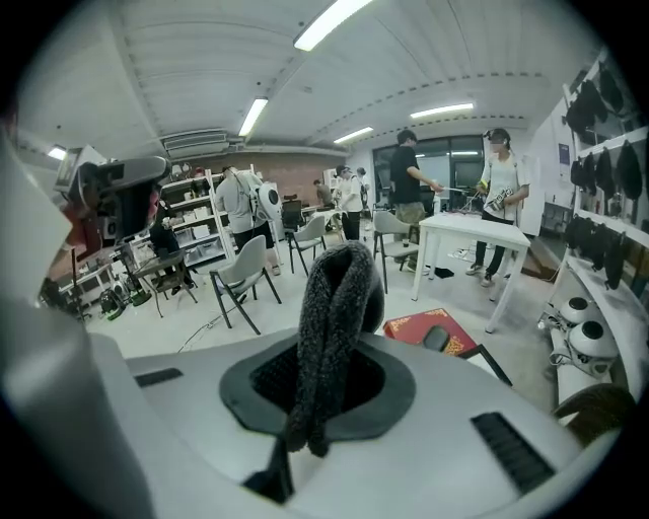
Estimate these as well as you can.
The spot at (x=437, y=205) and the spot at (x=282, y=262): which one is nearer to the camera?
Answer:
The spot at (x=282, y=262).
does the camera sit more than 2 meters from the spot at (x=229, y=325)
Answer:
No.
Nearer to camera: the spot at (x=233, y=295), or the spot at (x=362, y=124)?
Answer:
The spot at (x=233, y=295).
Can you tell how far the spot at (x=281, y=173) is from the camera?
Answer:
4.13 meters.
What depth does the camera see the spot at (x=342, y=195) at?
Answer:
2.71 meters.
